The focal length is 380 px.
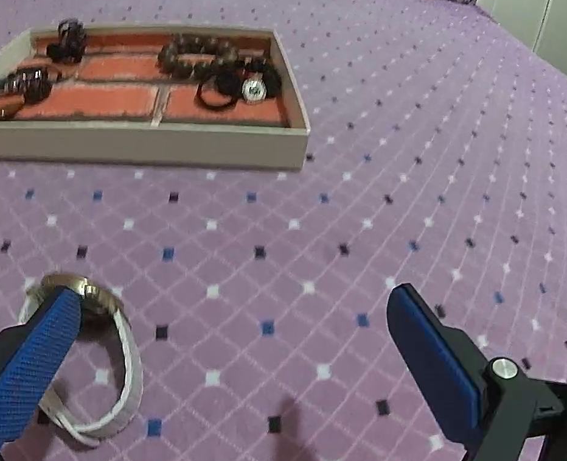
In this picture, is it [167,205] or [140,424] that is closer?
[140,424]

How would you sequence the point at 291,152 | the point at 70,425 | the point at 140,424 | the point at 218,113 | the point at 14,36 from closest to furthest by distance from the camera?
the point at 70,425 → the point at 140,424 → the point at 291,152 → the point at 218,113 → the point at 14,36

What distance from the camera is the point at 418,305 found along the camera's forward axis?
0.341 ft

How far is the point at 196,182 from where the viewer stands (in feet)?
0.855

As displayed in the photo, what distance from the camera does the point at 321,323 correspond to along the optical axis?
19.8cm

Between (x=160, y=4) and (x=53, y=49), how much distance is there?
28.2 cm

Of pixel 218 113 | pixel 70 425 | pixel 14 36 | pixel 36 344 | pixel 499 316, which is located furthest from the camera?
pixel 14 36

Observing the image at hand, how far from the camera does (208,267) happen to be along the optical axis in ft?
0.695

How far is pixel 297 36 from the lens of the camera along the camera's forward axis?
0.505 meters

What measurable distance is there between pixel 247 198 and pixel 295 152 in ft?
0.173

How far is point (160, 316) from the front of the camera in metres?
0.185

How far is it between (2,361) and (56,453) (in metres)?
0.099

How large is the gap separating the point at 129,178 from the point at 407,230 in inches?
8.00

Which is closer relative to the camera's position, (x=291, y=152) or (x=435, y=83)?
(x=291, y=152)

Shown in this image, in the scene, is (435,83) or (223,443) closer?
(223,443)

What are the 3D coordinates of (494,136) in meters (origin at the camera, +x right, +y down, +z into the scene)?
(0.256, -0.102, 0.389)

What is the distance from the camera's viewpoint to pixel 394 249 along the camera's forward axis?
0.802ft

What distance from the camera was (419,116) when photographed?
387 millimetres

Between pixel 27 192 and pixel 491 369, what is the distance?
11.07 inches

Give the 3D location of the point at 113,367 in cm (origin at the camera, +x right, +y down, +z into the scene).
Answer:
(-7.9, 6.9, 16.0)

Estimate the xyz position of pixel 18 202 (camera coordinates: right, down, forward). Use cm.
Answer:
(-18.3, -1.5, 21.5)

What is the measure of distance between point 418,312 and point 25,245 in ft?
0.713

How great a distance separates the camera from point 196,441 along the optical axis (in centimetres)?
14.5
